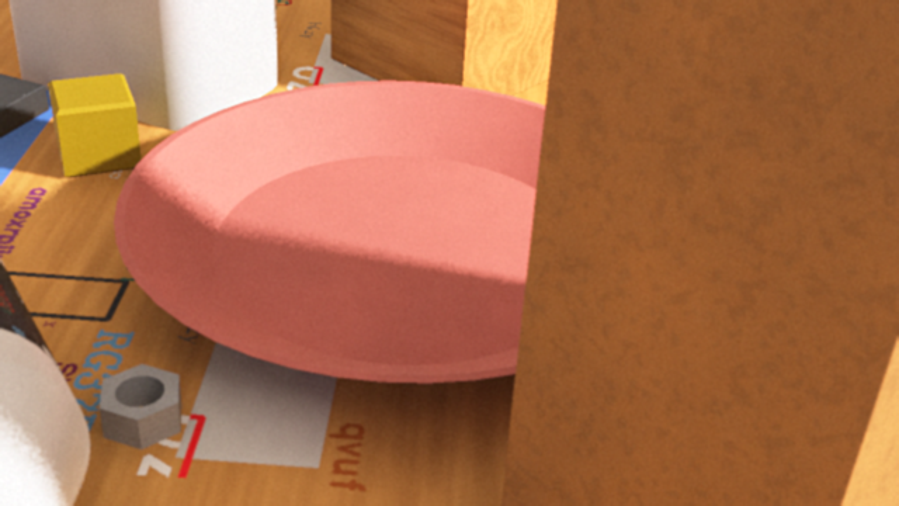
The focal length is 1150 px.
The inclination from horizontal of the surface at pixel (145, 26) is 90 deg.
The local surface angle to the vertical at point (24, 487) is 37 deg.
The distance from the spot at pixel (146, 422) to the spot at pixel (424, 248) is 11 centimetres.
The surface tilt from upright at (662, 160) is 0 deg.
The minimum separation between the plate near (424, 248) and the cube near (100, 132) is 2 centimetres.
